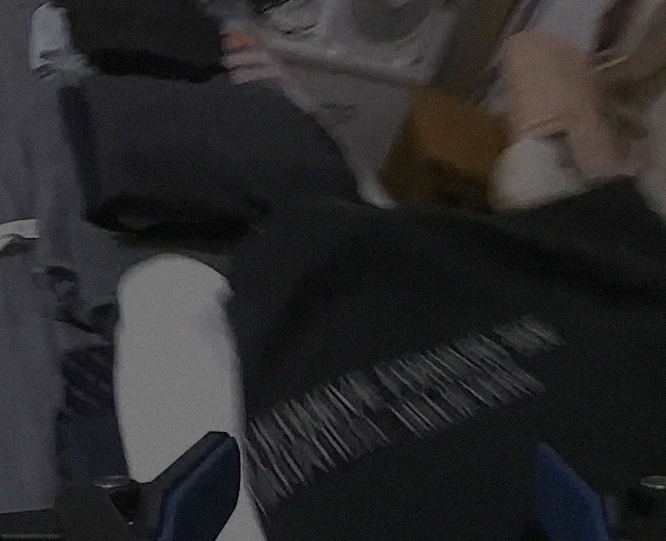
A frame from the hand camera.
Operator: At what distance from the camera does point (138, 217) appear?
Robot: ~533 millimeters.
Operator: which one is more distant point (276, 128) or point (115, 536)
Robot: Point (276, 128).
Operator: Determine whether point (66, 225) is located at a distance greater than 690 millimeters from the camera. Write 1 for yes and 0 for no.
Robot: 0
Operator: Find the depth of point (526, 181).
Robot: ~948 millimeters.
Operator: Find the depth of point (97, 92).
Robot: ~584 millimeters.
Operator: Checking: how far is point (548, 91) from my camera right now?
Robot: ~1035 millimeters.
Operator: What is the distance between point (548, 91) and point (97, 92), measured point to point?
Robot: ~699 millimeters.
